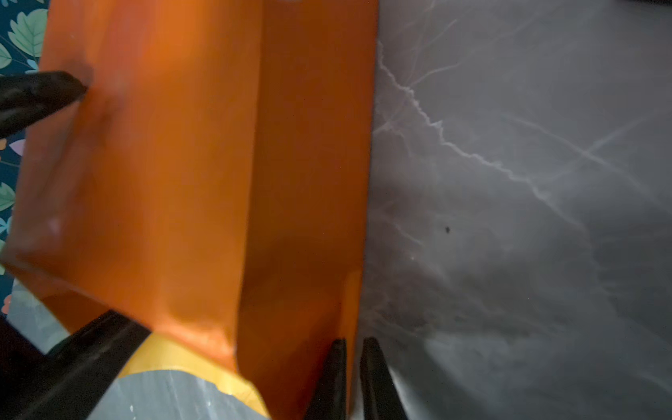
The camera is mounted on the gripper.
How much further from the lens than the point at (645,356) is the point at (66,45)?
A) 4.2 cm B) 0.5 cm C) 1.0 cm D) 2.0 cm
A)
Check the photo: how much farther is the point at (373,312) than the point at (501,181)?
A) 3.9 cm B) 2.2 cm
B)
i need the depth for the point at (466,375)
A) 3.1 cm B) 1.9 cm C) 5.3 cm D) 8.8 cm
D)
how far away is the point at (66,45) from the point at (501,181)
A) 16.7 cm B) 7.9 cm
A)
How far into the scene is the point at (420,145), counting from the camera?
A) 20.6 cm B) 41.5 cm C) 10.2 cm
C)
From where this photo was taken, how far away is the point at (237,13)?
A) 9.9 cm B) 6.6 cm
B)
